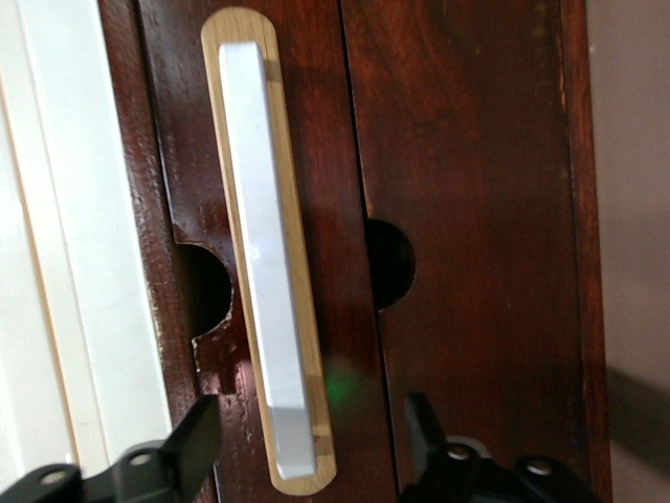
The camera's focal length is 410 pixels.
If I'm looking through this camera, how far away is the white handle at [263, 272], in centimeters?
Approx. 13.9 centimeters
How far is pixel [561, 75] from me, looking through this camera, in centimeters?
Approx. 17.2 centimeters
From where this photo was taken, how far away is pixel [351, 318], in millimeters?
Approx. 174 millimeters
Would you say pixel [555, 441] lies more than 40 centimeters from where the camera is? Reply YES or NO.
NO
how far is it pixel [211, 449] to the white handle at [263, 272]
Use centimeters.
Approx. 6.5 centimeters
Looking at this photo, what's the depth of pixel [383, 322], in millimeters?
Approx. 176 millimeters
